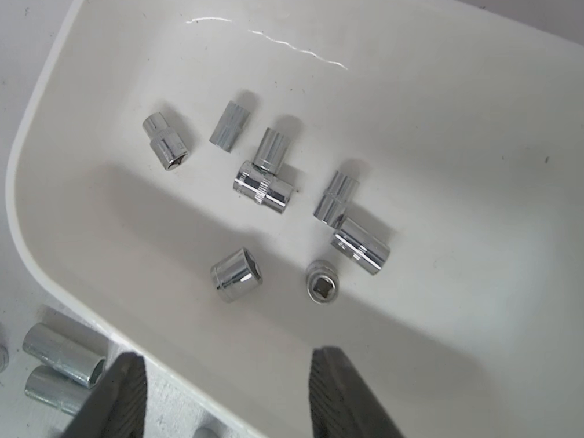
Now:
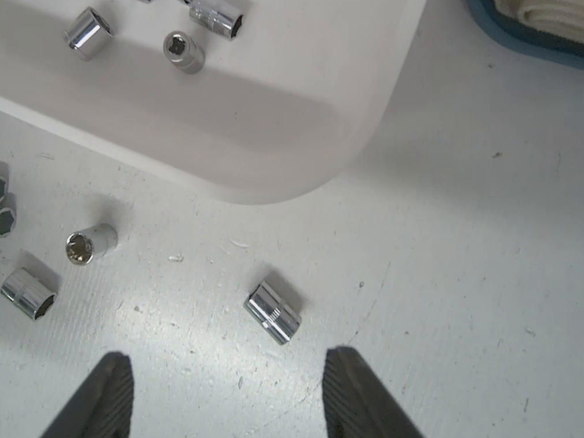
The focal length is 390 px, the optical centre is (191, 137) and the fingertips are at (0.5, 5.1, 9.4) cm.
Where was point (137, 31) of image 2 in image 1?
[266, 238]
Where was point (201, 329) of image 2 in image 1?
out of view
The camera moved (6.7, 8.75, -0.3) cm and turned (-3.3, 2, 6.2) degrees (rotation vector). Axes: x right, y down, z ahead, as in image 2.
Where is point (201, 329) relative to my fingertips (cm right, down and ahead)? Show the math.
Same point in image 1: out of view, so can't triangulate
Depth by eye: about 20.6 cm
Right of the camera: about 0.5 cm
Down from the camera: about 9.5 cm
Offset = (right, down, depth) - fingertips = (0.5, 9.5, 20.6) - (0.5, 5.1, 9.4) = (0.0, 4.4, 11.2) cm
Is that point where the fingertips would close? no
